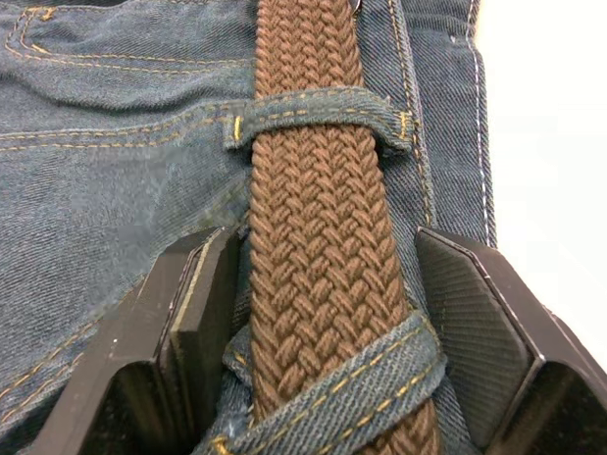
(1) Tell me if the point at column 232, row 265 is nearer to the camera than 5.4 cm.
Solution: Nope
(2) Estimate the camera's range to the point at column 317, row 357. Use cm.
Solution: 6.6 cm
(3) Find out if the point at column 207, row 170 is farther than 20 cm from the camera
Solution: Nope
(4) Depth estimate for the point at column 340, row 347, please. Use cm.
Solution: 6.7 cm
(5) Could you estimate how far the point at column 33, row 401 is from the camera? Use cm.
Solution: 7.9 cm
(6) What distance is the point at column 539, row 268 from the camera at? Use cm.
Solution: 9.4 cm
